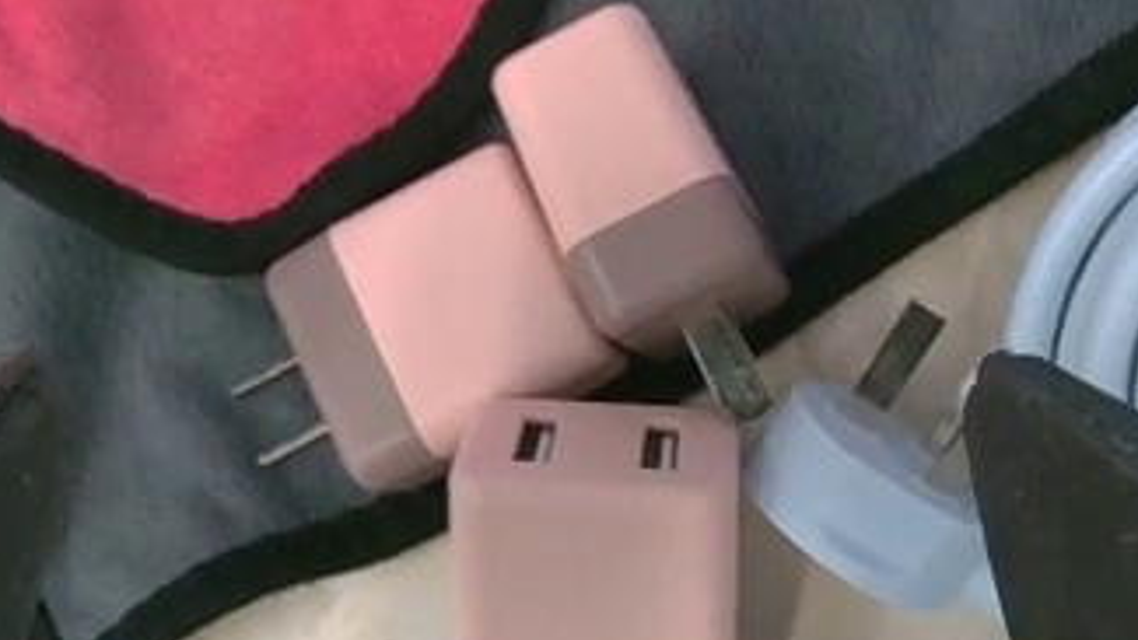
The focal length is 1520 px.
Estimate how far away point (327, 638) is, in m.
0.258
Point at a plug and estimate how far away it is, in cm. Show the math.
Position in the image: (593, 508)
Edge pixels: (454, 573), (738, 580)
Span in the image = sqrt((738 - 454)**2 + (580 - 573)**2) = 284 px
Physical span ~ 4.0 cm
Distance from the camera = focal length * physical span / span in the image = 1520 * 4.0 / 284 = 21.4 cm
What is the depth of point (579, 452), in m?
0.218
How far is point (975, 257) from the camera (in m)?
0.246
